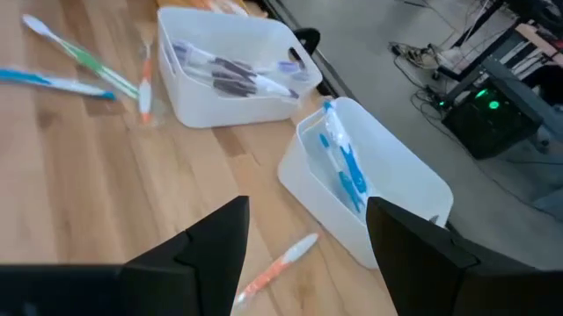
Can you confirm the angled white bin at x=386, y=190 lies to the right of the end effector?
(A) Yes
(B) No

A

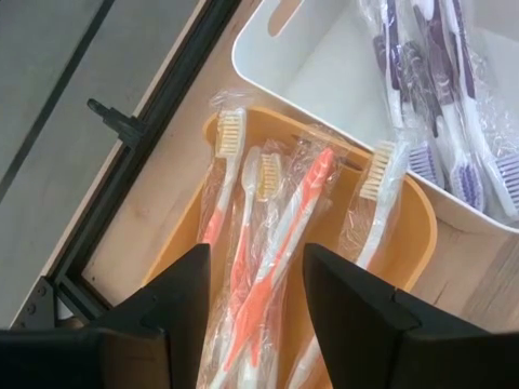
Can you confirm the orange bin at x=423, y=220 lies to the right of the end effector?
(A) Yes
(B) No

A

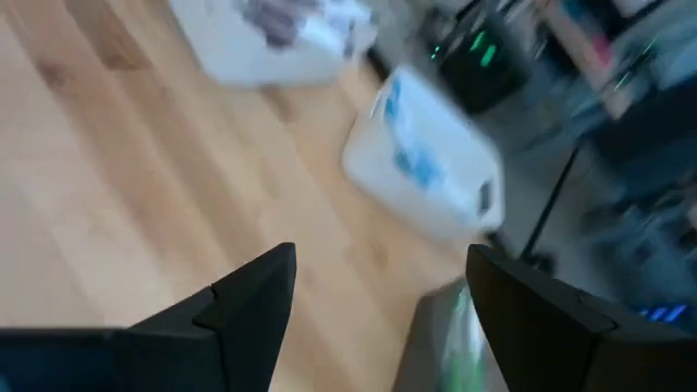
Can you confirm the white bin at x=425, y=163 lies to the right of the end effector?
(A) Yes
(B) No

A

